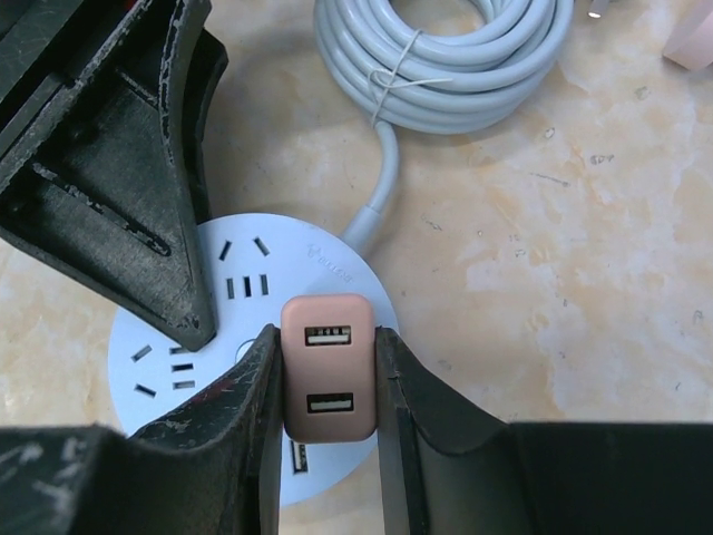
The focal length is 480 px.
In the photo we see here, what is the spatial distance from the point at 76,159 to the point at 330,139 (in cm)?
10.9

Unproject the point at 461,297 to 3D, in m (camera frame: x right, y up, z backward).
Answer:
(0.045, -0.013, -0.209)

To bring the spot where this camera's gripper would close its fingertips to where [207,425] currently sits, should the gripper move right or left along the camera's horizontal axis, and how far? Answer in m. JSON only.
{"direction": "left", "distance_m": 0.018}

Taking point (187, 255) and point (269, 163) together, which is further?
point (269, 163)

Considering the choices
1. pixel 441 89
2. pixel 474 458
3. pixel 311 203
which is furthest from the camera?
pixel 311 203

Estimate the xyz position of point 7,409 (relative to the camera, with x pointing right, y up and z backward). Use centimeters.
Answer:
(-15.6, -6.3, -21.1)

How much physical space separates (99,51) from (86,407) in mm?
150

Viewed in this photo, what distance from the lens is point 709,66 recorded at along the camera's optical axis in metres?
0.222

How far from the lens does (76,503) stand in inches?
1.27

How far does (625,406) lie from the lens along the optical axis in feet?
0.647

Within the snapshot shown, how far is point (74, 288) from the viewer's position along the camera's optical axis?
0.219 metres

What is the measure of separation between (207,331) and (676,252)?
19.6 centimetres

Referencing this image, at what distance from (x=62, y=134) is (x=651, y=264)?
9.00 inches

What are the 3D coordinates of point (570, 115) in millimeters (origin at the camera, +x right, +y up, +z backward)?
(98, 70, -221)

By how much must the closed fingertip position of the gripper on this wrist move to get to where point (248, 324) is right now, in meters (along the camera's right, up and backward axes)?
(-0.033, 0.001, -0.022)

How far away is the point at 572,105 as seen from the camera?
22.2 cm

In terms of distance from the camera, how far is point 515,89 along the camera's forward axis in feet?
0.638

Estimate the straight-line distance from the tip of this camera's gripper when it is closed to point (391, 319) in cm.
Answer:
3.2

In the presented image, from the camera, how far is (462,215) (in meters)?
0.215

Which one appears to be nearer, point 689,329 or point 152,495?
point 152,495

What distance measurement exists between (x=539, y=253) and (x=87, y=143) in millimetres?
179

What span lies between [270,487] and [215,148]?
0.565 feet

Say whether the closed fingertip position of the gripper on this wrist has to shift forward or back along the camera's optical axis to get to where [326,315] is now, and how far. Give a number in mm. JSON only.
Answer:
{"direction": "back", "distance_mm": 20}

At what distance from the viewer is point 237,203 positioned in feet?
0.728

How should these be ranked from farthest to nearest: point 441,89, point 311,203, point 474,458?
point 311,203, point 441,89, point 474,458

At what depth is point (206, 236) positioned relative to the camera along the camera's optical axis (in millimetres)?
173

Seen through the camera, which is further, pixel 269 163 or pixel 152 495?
pixel 269 163
